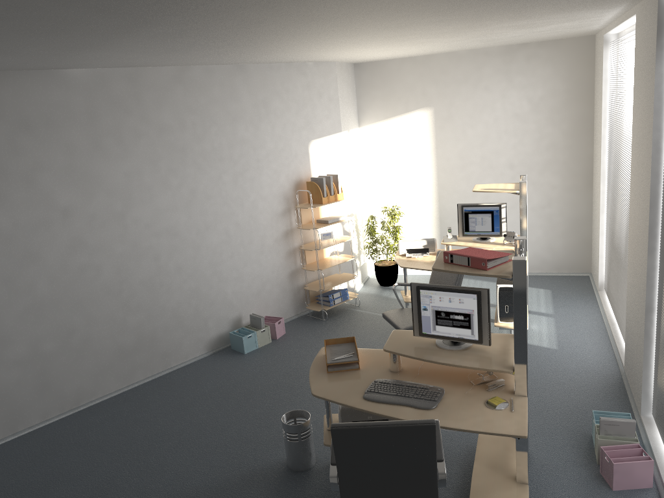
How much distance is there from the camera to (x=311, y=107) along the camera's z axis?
22.6 ft

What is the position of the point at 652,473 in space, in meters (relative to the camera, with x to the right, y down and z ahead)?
(1.98, 1.38, 3.55)

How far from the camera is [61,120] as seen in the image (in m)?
4.91

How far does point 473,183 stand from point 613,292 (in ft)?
7.84

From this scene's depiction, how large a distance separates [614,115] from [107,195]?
16.7 ft

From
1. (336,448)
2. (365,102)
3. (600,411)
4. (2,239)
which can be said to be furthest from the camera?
(365,102)

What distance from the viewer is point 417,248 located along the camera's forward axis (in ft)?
21.5

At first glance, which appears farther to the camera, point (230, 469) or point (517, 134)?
point (517, 134)

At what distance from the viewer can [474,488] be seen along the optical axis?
352cm

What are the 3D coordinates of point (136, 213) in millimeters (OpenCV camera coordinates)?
(-1860, -336, 5472)

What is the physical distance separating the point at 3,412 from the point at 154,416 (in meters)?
1.22

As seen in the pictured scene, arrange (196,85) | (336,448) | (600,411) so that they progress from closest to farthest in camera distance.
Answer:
(336,448), (600,411), (196,85)

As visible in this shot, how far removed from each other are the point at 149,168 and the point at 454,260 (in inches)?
130

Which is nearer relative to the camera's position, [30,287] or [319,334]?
[30,287]

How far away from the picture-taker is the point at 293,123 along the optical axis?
6710 mm

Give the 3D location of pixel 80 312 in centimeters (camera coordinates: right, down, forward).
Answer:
(-227, 58, 520)

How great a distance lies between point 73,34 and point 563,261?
649 cm

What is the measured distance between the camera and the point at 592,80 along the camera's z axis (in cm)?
696

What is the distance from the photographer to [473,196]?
777 centimetres

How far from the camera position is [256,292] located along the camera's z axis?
260 inches

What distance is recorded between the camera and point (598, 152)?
6642 millimetres

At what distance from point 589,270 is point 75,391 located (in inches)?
246
